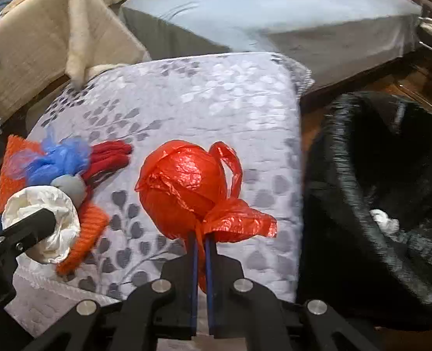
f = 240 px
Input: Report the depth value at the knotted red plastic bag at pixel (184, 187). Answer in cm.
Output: 11.7 cm
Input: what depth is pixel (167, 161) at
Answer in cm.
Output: 12.1 cm
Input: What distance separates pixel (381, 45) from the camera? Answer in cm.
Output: 89.0 cm
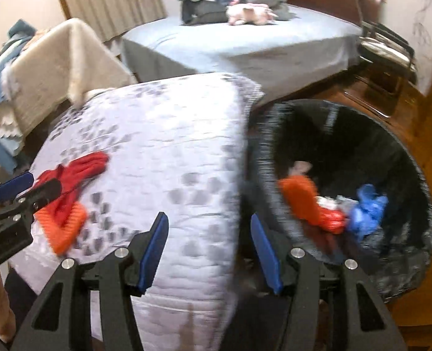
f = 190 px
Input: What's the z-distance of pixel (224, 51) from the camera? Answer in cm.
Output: 62.4 cm
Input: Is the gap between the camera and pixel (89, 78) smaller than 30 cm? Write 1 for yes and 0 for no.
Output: 0
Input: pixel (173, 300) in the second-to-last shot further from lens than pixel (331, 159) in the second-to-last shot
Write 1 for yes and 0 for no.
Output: 0
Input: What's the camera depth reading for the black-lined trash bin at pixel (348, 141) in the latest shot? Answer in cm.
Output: 31.3 cm
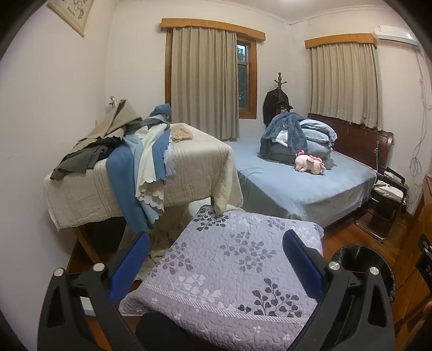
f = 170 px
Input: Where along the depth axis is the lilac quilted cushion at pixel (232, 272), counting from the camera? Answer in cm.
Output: 48.9 cm
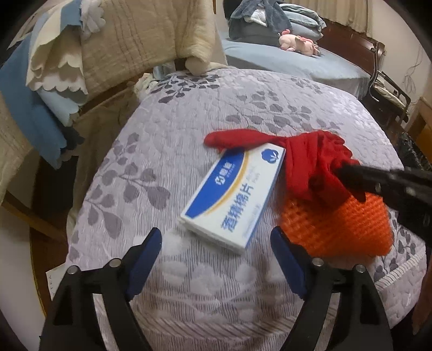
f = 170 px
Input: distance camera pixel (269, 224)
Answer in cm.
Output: 14.4 cm
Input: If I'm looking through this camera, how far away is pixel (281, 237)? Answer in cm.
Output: 9.7 cm
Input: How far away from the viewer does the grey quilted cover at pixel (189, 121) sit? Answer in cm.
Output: 22.9 cm
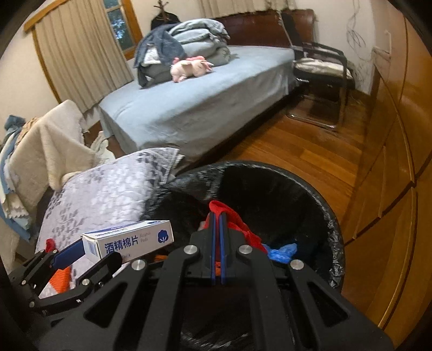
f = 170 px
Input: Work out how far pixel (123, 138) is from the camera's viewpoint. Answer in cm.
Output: 98.7 cm
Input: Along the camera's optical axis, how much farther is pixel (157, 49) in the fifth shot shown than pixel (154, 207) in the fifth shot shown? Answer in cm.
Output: 70.2 cm
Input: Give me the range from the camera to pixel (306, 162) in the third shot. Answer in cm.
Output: 136.1 cm
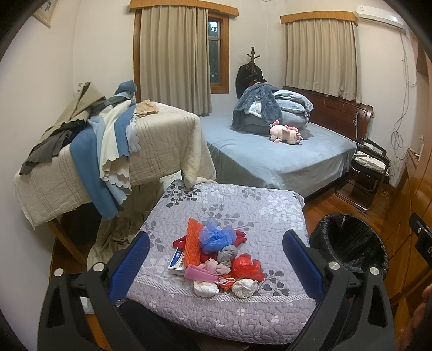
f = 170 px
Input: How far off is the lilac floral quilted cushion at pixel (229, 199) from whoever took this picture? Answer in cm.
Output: 67.2 cm
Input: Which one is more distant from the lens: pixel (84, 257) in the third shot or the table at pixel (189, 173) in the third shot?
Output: pixel (84, 257) in the third shot
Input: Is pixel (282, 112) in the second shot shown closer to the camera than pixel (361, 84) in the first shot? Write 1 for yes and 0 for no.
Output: 1
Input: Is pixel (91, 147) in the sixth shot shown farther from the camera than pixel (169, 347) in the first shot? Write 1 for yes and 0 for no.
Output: 1
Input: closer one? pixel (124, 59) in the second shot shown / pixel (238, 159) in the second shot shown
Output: pixel (238, 159) in the second shot shown
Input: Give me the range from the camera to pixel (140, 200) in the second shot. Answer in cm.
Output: 26.1 cm
